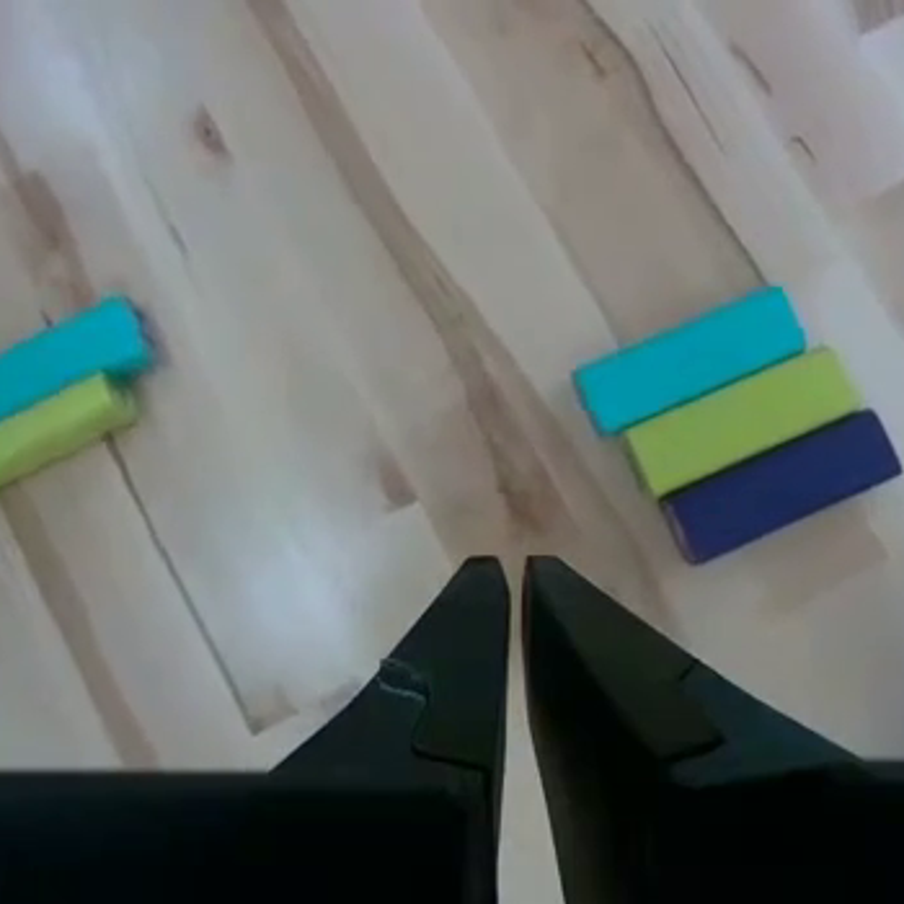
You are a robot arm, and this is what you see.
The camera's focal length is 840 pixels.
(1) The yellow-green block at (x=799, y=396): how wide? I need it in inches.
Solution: 0.9 inches.
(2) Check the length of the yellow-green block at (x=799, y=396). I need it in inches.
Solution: 3.0 inches.
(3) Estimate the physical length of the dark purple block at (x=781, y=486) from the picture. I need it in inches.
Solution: 3.0 inches.
